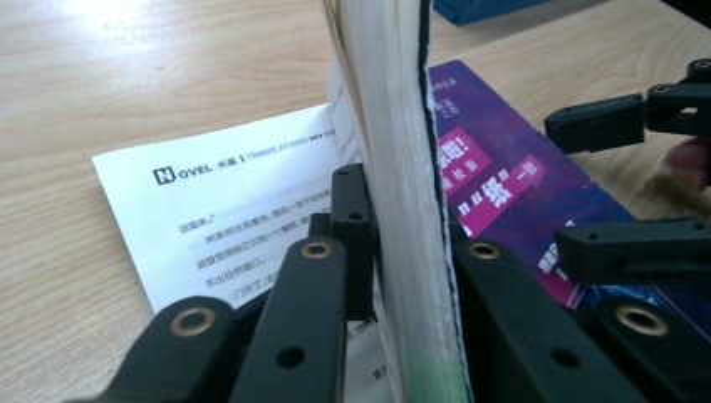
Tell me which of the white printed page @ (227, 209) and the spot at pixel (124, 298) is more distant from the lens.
the white printed page @ (227, 209)

